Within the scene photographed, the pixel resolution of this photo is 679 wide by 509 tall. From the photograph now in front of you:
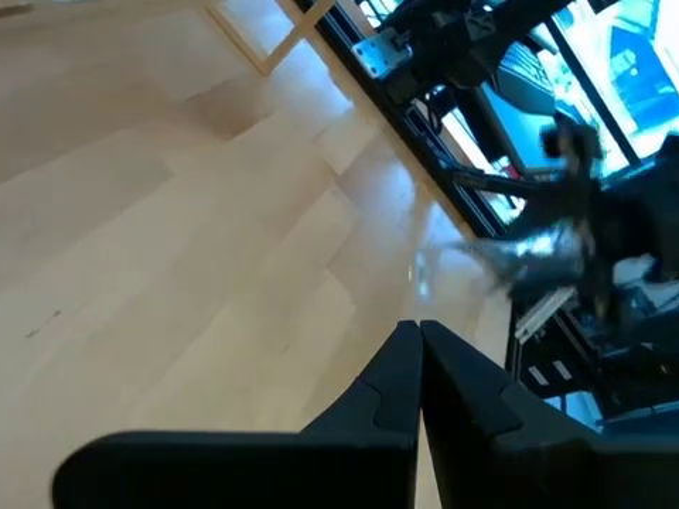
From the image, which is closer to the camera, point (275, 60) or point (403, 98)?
point (275, 60)

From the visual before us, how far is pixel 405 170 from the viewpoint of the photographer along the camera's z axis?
24.47 inches

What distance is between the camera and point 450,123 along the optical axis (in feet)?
2.618

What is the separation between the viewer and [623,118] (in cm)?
313.2

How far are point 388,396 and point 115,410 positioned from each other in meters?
0.241

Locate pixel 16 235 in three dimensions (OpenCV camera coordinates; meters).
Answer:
(-0.178, -0.010, 0.264)

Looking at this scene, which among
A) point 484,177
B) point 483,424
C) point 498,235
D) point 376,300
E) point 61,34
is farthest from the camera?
point 498,235

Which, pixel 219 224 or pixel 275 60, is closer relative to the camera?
pixel 219 224

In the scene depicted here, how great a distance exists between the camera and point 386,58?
676mm

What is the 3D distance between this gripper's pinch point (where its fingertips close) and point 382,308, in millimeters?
355

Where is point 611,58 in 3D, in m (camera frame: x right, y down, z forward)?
(1.890, -1.362, 3.037)

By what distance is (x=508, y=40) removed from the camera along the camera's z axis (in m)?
0.550

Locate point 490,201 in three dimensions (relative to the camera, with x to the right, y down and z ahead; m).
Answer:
(0.248, -0.087, 0.738)

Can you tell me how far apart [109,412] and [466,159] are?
675 mm

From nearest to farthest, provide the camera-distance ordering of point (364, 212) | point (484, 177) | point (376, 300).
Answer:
point (376, 300)
point (364, 212)
point (484, 177)

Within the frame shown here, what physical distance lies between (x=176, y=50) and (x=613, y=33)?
11.566ft

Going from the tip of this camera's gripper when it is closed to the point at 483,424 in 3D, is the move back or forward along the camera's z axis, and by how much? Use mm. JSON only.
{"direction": "back", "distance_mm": 49}

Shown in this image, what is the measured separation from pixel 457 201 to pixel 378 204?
0.637ft

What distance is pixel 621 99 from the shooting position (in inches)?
121.89

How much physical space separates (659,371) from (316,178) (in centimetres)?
65.8

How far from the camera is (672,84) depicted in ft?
9.597

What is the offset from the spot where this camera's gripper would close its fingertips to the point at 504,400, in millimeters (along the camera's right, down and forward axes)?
(6, 1, -44)

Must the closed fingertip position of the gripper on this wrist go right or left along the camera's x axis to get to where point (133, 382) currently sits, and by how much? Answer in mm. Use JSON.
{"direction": "left", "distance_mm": 137}

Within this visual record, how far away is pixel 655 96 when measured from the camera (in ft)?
9.845

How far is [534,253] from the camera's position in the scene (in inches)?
15.02

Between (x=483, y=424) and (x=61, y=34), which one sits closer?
(x=483, y=424)

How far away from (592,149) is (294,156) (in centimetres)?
27.2
